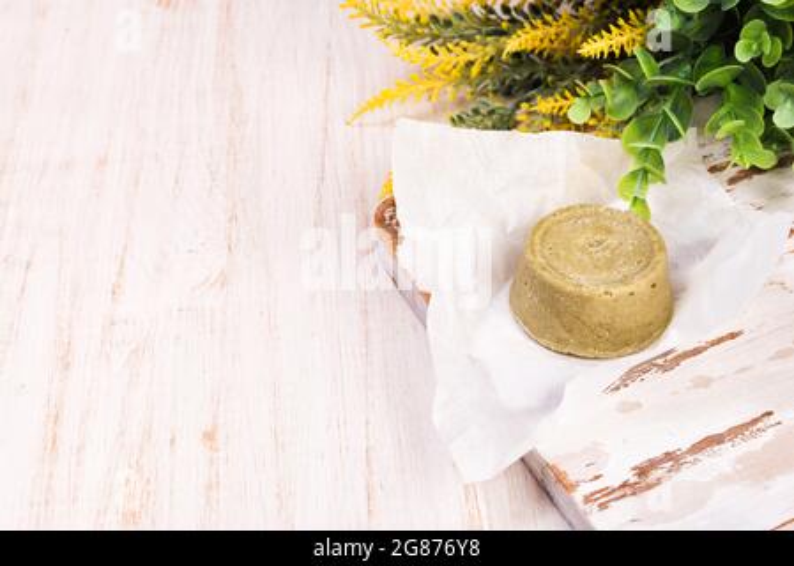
Grasp planning: width of the round solid shampoo bar at (593, 283)? [metres] Answer in JSON.
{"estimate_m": 0.062}
How far away does the yellow flower sprig at (409, 92) sit from the point where this was shot? [metres] Answer in JSON.
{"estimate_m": 0.828}
